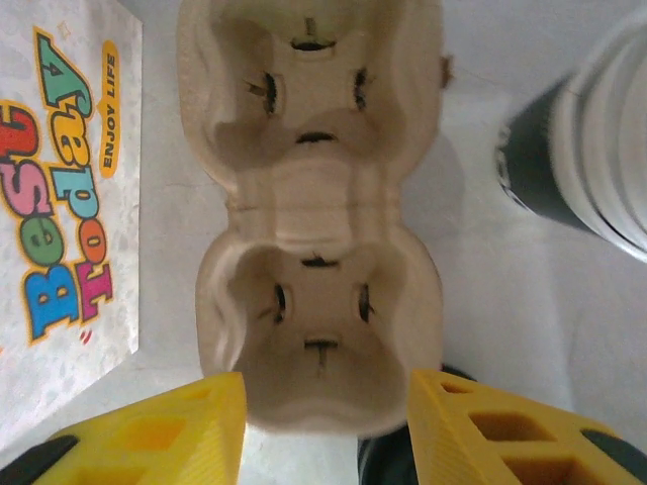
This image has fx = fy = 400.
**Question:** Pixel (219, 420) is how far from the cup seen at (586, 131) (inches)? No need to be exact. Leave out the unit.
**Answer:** 5

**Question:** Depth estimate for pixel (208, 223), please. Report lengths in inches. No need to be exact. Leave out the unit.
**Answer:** 10

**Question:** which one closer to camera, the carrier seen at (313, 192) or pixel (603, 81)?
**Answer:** pixel (603, 81)

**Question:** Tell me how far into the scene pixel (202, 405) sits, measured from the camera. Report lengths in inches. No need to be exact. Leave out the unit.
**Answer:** 3

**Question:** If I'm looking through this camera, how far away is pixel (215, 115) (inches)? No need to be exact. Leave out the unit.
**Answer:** 7

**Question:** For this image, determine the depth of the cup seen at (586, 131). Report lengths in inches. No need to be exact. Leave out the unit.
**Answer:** 5

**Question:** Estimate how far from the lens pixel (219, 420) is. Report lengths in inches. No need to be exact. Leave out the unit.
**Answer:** 3

